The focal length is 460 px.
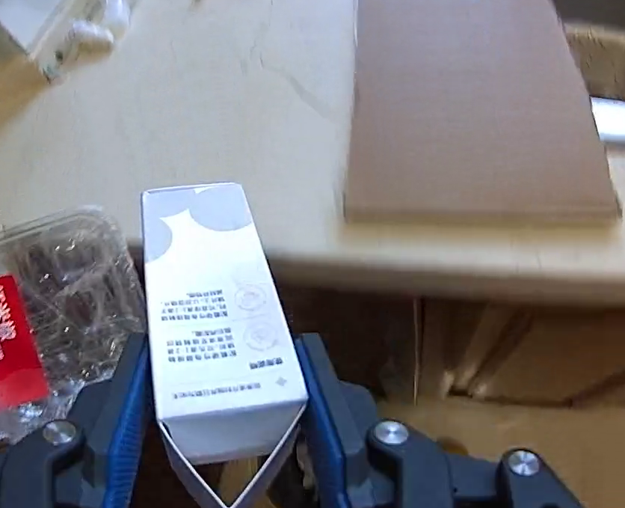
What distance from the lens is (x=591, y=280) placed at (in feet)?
0.71

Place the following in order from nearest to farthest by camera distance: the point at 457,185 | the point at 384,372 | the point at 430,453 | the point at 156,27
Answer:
the point at 430,453
the point at 457,185
the point at 156,27
the point at 384,372

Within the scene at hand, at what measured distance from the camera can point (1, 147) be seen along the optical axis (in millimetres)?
392

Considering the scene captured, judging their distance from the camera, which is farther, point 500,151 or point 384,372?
point 384,372

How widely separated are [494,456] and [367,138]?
809 mm

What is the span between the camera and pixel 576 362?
0.46m

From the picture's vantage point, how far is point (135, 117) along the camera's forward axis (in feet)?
1.14

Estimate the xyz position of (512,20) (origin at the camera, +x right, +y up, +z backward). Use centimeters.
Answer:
(15.7, 16.6, -28.7)

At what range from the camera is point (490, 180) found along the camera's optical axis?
0.24 meters

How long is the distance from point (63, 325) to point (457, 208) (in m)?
0.21

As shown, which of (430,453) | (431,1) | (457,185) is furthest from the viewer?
(431,1)

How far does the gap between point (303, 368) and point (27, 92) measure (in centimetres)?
49.7

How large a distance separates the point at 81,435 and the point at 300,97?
281 mm

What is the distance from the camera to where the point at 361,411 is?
0.09 metres

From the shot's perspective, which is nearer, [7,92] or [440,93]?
[440,93]

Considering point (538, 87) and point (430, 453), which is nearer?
point (430, 453)

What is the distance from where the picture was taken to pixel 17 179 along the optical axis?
36.0cm

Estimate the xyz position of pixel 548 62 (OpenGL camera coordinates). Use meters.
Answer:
(0.168, 0.124, -0.265)

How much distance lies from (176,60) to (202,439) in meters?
0.36

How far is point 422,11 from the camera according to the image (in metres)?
0.31

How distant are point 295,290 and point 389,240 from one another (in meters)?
0.10

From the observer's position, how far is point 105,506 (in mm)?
63

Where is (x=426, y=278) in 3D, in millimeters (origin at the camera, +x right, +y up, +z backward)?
(64, -14, -250)
